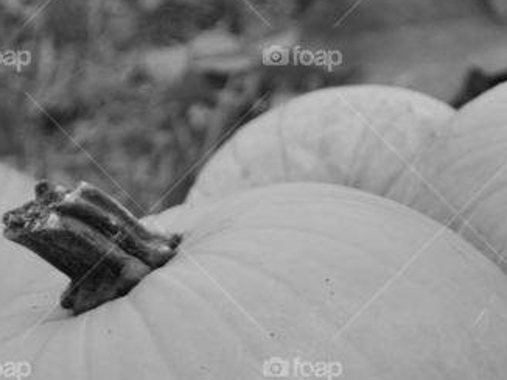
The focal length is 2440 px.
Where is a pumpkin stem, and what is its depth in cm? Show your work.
Position in the image: (89, 242)
Endpoints: (13, 209), (154, 270)
Apparent size = √((154 − 13)² + (270 − 209)²) = 154 px
Physical size ≈ 5.8 cm
Depth = focal length × physical size ÷ apparent size = 2440 × 5.8 ÷ 154 = 91.9 cm
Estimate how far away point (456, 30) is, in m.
1.607
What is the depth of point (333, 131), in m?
1.183
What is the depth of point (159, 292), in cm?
90.9
